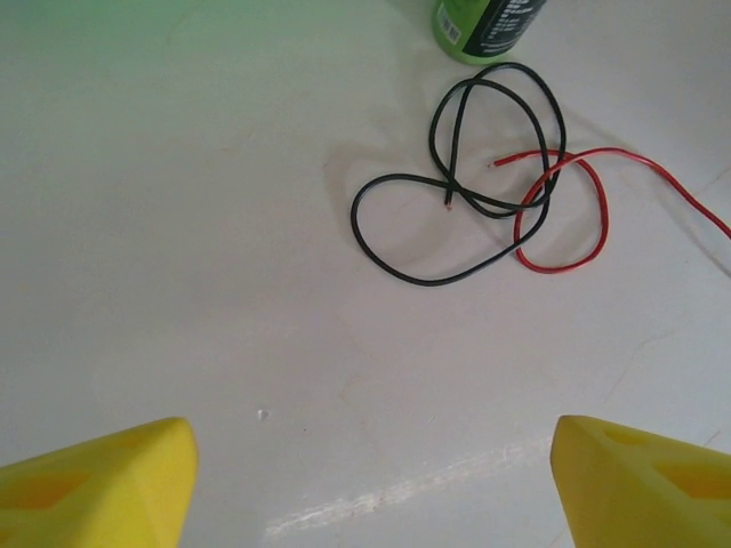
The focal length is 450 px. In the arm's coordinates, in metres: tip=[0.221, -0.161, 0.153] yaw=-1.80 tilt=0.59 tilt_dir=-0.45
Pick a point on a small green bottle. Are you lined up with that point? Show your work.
Small green bottle: pixel (486, 25)
Spot straight below the gripper: (336, 375)
Offset right in the picture ≈ 0.070 m
Offset up in the picture ≈ 0.166 m
Picture right, in the arm's axes = (cos(yaw), sin(yaw)) = (cos(-1.80), sin(-1.80)) = (-0.227, -0.974)
Picture up, in the arm's axes = (-sin(yaw), cos(yaw)) = (0.974, -0.227)
Move = offset right · picture right + offset up · picture up = 0.070 · (-0.227, -0.974) + 0.166 · (0.974, -0.227) = (0.146, -0.106) m
Target = tip + move = (0.221, -0.161) + (0.146, -0.106) = (0.367, -0.267) m
Distance to move = √(0.146² + (-0.106)²) = 0.180 m
Lined up (within 0.02 m)? 0.180 ≥ 0.02, so no
